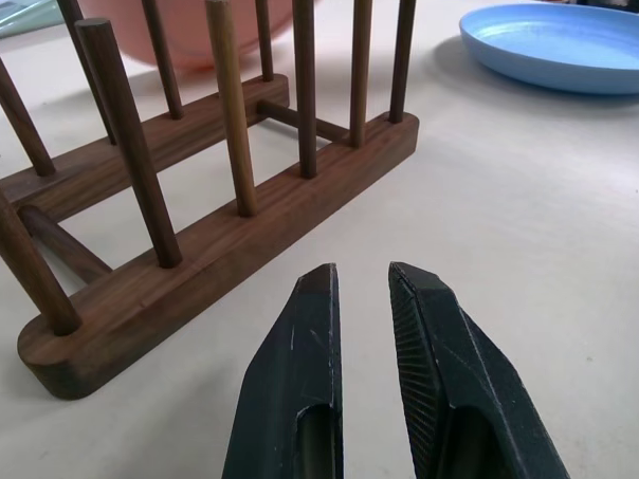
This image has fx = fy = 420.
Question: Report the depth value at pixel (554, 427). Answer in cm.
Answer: ~12.2 centimetres.

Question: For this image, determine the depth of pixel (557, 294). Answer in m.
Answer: ~0.163 metres.

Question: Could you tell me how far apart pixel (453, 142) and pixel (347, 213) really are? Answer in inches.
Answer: ~3.9 inches.

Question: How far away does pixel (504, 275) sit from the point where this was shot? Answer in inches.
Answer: ~6.7 inches.

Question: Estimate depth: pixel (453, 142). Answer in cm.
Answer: ~25.5 centimetres.

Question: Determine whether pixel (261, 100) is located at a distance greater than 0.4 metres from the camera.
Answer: No.

